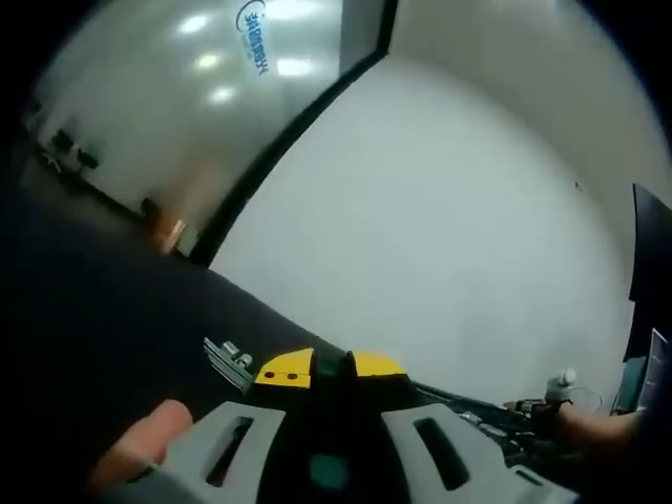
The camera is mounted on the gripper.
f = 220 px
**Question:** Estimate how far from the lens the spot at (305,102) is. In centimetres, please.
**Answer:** Approximately 73.0 cm

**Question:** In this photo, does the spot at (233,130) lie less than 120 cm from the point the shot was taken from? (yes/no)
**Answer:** Yes

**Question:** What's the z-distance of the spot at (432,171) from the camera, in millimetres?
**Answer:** Approximately 763 mm

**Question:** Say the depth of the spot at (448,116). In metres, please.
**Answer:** Approximately 0.844 m

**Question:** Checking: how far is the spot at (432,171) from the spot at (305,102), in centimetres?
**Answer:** Approximately 56.6 cm

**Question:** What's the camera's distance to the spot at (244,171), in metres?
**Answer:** Approximately 0.669 m

